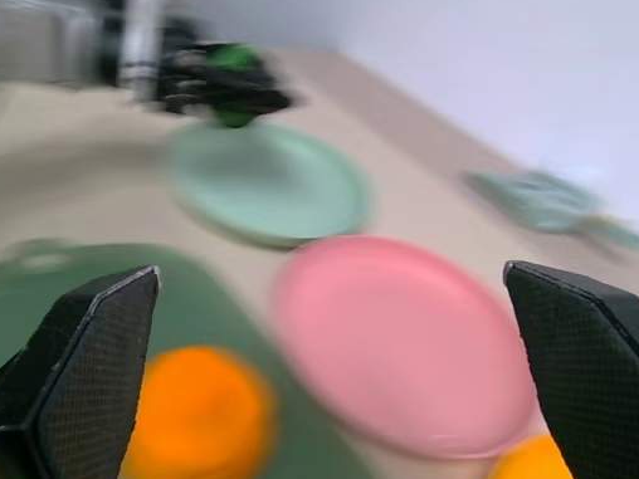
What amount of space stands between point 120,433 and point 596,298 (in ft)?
0.251

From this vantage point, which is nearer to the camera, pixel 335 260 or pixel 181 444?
pixel 181 444

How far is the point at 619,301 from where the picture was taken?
0.076 metres

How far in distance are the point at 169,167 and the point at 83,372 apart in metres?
0.401

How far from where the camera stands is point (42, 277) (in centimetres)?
30.2

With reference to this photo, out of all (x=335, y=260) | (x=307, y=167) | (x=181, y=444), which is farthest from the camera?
(x=307, y=167)

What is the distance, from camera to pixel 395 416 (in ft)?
0.978

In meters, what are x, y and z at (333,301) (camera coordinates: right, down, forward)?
(0.010, 0.045, 0.368)

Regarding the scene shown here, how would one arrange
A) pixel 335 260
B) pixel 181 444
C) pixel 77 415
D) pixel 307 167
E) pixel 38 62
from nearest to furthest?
pixel 77 415, pixel 181 444, pixel 38 62, pixel 335 260, pixel 307 167

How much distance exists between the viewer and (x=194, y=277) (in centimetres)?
34.5

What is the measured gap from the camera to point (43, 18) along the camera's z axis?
283 millimetres

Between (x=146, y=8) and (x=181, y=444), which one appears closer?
(x=181, y=444)

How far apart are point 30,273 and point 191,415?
0.173 m

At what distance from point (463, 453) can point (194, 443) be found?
0.542ft

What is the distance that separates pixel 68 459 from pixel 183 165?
0.413 m

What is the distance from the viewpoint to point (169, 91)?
1.083 ft

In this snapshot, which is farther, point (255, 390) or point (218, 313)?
point (218, 313)

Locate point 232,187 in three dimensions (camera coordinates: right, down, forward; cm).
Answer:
(-7.9, -4.7, 45.0)

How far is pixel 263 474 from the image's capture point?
24.6 cm

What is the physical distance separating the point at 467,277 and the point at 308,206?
0.495 feet

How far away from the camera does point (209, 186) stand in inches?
17.26

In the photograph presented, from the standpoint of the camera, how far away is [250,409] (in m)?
0.213

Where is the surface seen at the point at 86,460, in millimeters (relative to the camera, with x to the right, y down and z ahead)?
(-32, 30, 65)
